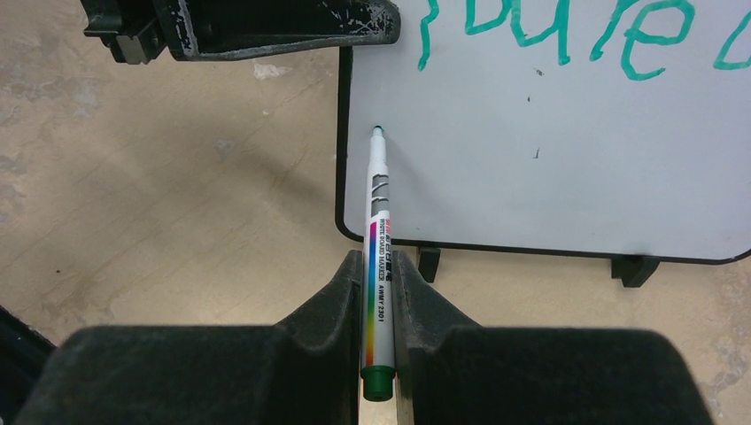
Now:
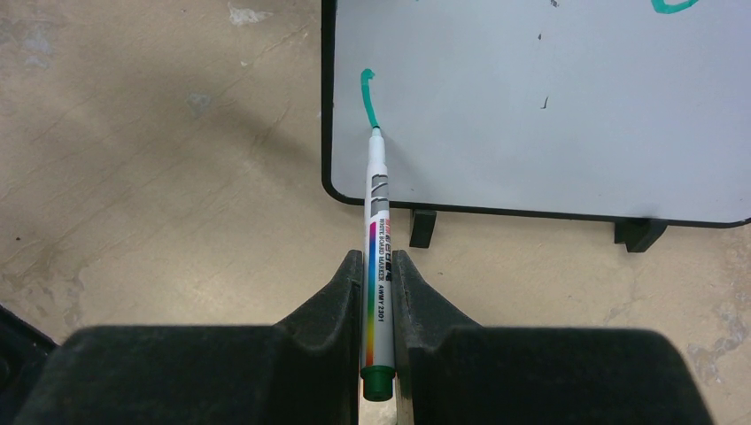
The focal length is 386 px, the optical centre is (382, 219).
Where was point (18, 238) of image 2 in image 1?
[58, 271]
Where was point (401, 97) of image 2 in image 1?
[407, 149]
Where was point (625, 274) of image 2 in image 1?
[623, 307]
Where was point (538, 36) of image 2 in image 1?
[528, 99]
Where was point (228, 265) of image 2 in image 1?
[246, 297]
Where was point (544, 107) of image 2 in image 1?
[535, 157]
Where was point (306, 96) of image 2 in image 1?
[321, 141]
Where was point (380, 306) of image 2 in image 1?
moved
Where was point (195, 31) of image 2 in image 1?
[222, 84]
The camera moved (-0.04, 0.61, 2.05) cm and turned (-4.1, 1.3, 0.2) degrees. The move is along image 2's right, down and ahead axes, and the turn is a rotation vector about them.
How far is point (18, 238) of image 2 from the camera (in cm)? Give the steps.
In image 1: (58, 271)
Lens distortion: small
Without the rotation = (58, 271) rotated by (4.1, -1.3, -0.2) degrees = (45, 245)
Parallax in x = 45 − 18 = 27 px
Pixels from centre = 45 − 382 = -337 px
Depth = (focal length × move right − pixels from centre × move ahead) / parallax = (386 × (-0.04) − (-337) × 2.05) / 27 = (-15.44 − (-690.85)) / 27 = 675.41 / 27 = 25.0 cm
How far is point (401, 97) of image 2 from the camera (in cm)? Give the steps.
In image 1: (407, 149)
Lens distortion: small
Without the rotation = (407, 149) rotated by (4.1, -1.3, -0.2) degrees = (398, 120)
Parallax in y = 120 − 97 = 23 px
Pixels from centre = 120 − 219 = -99 px
Depth = (focal length × move down − pixels from centre × move ahead) / parallax = (386 × 0.61 − (-99) × 2.05) / 23 = (235.46 − (-202.95)) / 23 = 438.41 / 23 = 19.1 cm
